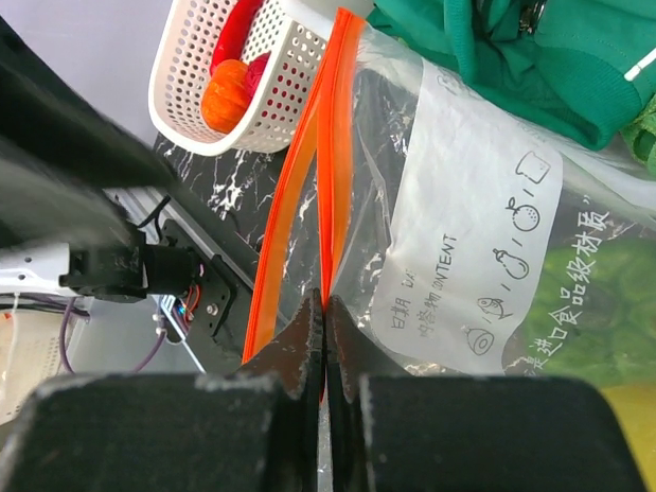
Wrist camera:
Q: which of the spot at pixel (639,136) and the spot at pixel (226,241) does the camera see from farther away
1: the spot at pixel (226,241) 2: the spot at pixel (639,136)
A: 1
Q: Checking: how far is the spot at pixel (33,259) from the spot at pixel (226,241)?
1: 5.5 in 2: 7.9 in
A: 2
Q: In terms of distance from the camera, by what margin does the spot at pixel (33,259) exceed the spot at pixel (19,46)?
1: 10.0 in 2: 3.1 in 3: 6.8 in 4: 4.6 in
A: 1
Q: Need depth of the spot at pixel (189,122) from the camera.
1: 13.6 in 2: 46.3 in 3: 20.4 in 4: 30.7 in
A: 3
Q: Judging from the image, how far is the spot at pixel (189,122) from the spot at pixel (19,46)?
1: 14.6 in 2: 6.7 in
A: 1
